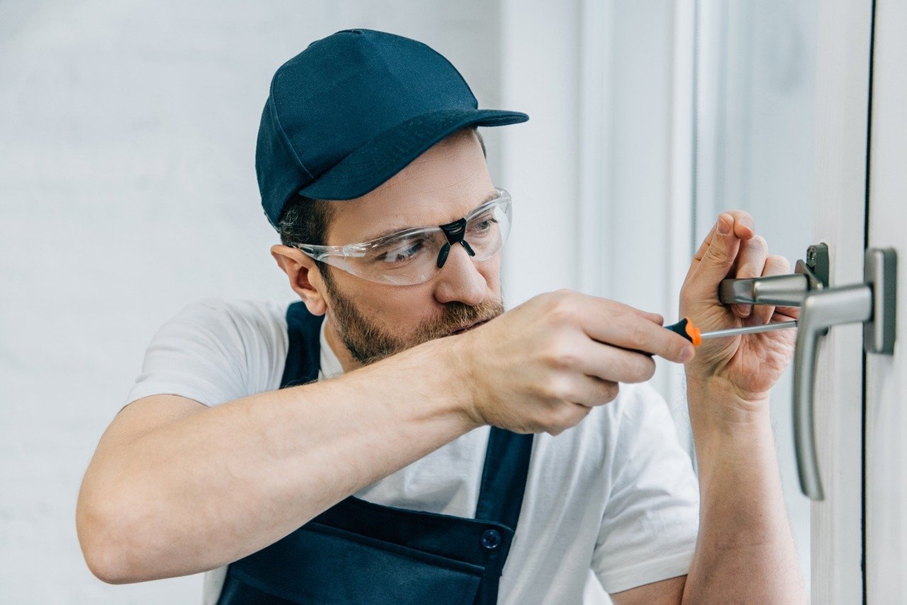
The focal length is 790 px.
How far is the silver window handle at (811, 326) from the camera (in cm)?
53.9
